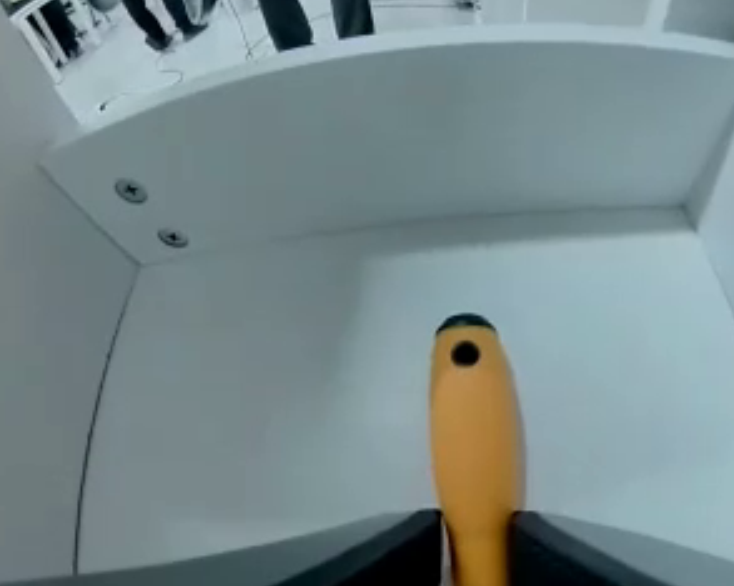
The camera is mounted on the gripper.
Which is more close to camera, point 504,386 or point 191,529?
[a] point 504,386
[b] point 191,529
a

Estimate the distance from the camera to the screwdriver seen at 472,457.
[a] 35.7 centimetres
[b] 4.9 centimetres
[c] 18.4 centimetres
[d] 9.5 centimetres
d

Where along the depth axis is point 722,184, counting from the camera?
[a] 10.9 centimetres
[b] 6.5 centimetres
a

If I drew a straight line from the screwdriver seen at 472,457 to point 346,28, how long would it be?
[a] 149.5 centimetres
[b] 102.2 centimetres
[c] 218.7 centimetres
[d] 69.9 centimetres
a

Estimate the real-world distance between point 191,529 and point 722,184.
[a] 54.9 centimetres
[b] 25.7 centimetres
b

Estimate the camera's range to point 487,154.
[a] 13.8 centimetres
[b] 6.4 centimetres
a

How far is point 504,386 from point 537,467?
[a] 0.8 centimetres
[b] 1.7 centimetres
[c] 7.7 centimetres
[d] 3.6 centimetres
d

